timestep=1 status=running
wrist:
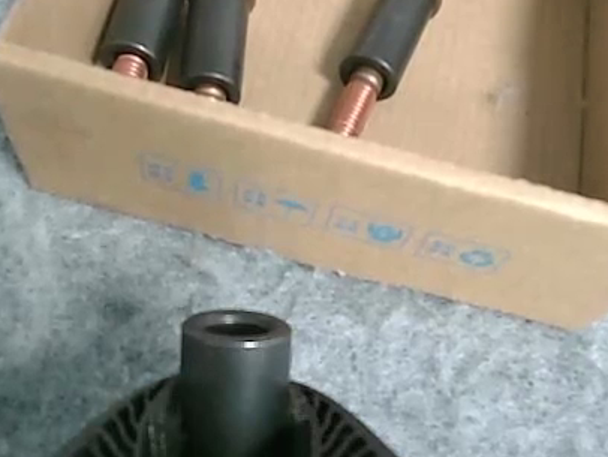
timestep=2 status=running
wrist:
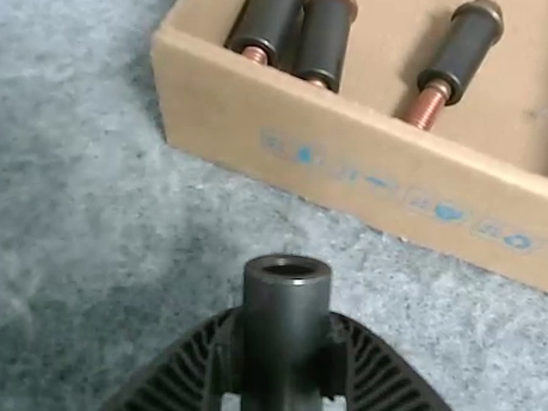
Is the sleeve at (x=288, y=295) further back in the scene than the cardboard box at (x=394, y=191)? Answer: Nope.
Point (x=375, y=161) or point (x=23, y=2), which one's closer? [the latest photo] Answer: Point (x=375, y=161) is in front.
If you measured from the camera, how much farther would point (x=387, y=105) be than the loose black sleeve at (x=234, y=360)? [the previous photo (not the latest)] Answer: Estimated 9.7 cm.
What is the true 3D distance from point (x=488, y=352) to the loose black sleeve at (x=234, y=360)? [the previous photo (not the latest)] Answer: Straight line: 8.6 cm.
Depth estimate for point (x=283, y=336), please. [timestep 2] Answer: I'd say 11.1 cm.
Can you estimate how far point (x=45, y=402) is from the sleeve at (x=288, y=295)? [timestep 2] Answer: About 7.9 cm.
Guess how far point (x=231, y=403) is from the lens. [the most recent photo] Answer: I'd say 14.9 cm.
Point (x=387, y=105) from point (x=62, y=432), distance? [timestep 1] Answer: The distance is about 12.9 cm.
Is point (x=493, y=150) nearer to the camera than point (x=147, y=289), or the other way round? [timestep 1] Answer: Going with point (x=147, y=289).
